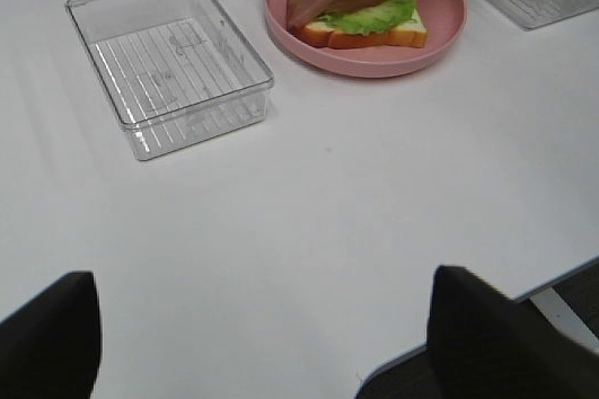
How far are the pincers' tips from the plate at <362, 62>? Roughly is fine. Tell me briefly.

Distance from the fingertips to the plate at <362, 62>: 0.43m.

